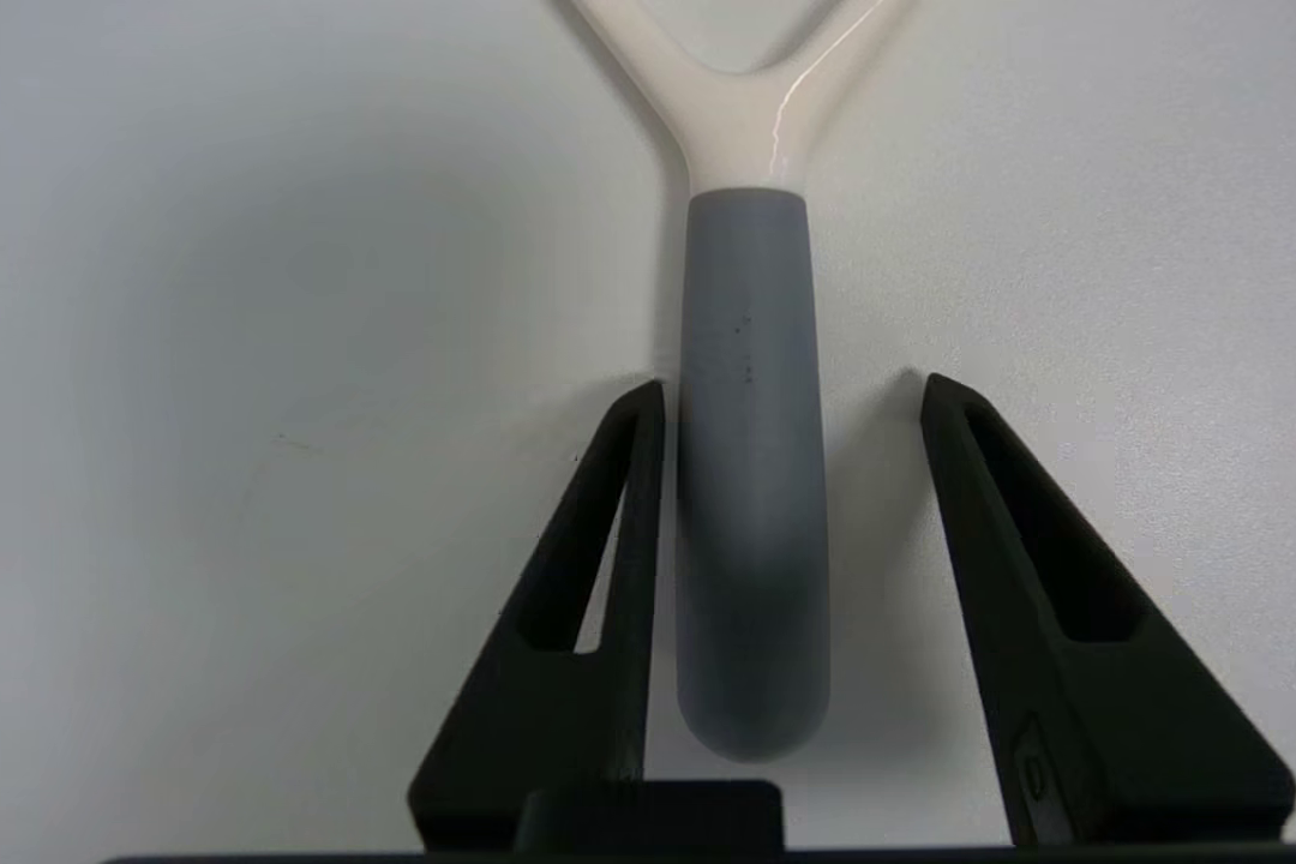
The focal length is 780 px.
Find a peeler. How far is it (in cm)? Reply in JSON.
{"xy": [748, 457], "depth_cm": 11.9}
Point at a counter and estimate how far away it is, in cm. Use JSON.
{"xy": [263, 359], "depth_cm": 13.3}
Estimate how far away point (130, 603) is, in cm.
13.9
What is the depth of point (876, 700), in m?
0.13
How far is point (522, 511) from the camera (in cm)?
13.3
